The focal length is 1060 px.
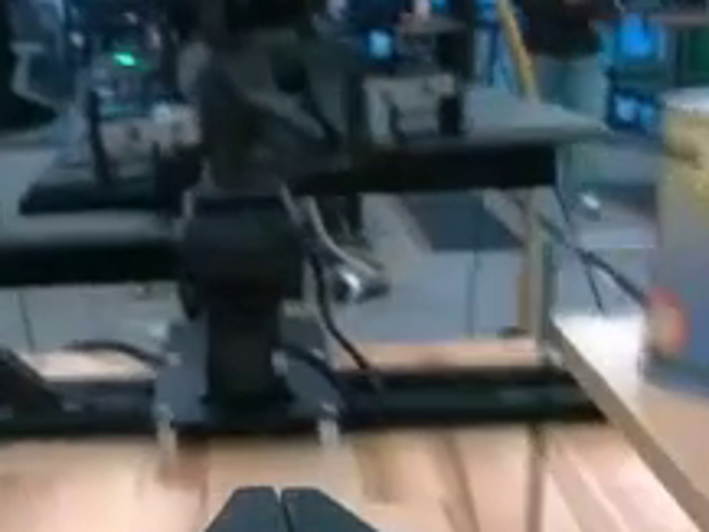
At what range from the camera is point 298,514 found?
0.099m

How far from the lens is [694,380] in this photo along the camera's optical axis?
1.268 feet

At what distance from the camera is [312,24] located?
0.515 meters

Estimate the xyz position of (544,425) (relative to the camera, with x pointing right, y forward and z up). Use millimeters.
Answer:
(123, 730, -108)

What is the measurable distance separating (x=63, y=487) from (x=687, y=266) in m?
0.403

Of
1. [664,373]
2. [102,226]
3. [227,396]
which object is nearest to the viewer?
[664,373]

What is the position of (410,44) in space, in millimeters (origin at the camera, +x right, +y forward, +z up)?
(24, 537, 107)

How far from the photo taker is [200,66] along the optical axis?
499mm

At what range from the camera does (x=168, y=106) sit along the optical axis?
51.0 centimetres

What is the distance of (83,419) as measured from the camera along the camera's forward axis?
69.8 centimetres

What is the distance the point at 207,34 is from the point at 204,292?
0.228 m

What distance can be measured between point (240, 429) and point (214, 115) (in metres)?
0.273

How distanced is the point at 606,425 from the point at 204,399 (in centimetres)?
26.7

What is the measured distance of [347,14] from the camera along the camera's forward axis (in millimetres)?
536

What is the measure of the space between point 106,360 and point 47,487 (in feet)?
0.709

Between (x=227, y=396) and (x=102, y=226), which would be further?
(x=102, y=226)

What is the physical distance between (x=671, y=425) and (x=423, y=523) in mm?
254

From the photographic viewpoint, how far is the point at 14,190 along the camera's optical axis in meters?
1.199

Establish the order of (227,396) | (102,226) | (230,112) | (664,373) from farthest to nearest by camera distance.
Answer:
(102,226), (227,396), (230,112), (664,373)

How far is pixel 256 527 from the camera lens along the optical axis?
3.68 inches

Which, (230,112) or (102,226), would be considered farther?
(102,226)

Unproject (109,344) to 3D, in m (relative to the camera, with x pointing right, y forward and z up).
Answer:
(-0.205, 0.866, -0.065)
